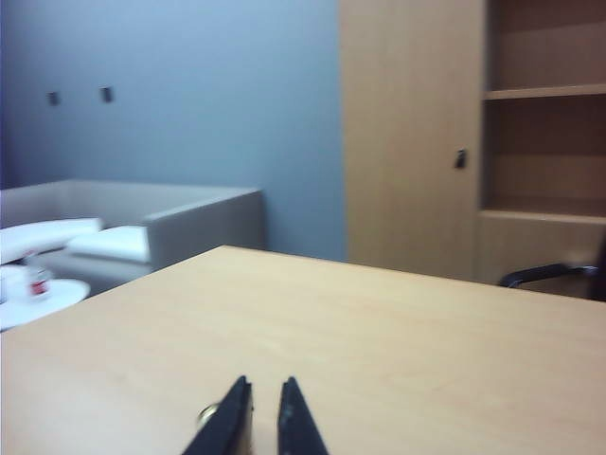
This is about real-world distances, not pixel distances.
need distance point 183,319 to point 310,93
Tell me briefly.
Answer: From point 183,319 to point 310,93 it is 1.55 meters.
Need depth of point 310,93 from the camera. Tell me briefly.
Answer: The distance from the camera to point 310,93 is 2.11 meters.
Find the depth of point 107,31. Tell me briefly.
Answer: The distance from the camera to point 107,31 is 2.66 meters.
